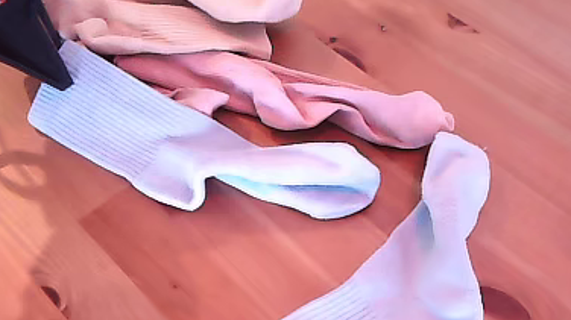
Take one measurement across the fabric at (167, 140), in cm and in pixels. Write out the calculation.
Physical size ≈ 22.9 cm
Edge pixels: (38, 92), (355, 211)
Size in pixels = √((355 - 38)² + (211 - 92)²) = 339 px
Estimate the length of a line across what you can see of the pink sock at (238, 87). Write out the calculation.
Physical size ≈ 23.6 cm
Edge pixels: (116, 63), (450, 130)
Size in pixels = √((450 - 116)² + (130 - 63)²) = 341 px
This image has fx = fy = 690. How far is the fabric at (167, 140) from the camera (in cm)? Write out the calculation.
Depth = focal length · physical size / size in pixels = 690 · 22.9 / 339 = 46.6 cm
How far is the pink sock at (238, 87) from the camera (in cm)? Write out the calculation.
Depth = focal length · physical size / size in pixels = 690 · 23.6 / 341 = 47.8 cm
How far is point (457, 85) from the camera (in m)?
0.494
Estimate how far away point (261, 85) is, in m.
0.463
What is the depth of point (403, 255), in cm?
40.2
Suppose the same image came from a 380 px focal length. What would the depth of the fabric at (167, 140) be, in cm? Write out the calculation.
Depth = focal length · physical size / size in pixels = 380 · 22.9 / 339 = 25.7 cm
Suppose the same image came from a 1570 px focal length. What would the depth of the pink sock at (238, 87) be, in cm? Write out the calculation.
Depth = focal length · physical size / size in pixels = 1570 · 23.6 / 341 = 108.7 cm
